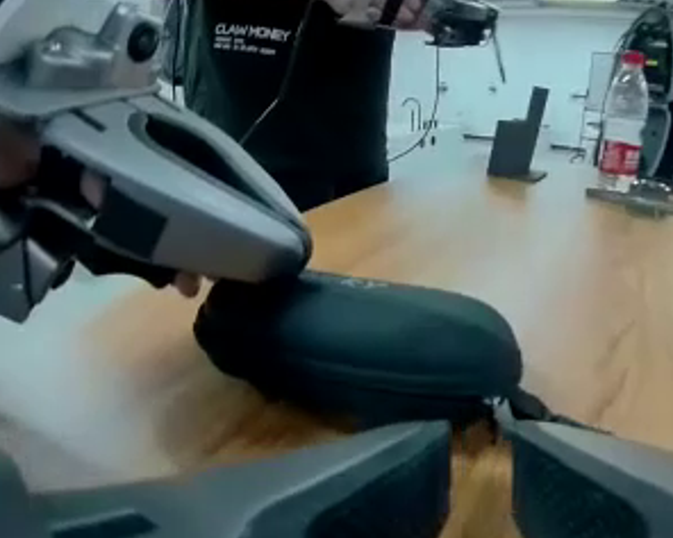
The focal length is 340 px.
Determine whether the surface at (569, 17) is positioned at a distance of less than 200 centimetres from the camera. Reply YES or NO.
NO
For this image, determine the depth of the case seen at (362, 339).
About 13 centimetres
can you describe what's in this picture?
a dark zippered case lies on a wooden table between gripper jaws in front and a grey handheld gripper on the left, with a person in a black shirt and a plastic bottle with a red cap behind.
Given the surface at (194, 187) and the surface at (419, 207), return the one farther from the camera.
The surface at (419, 207)
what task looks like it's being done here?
handling a zippered case with two grippers
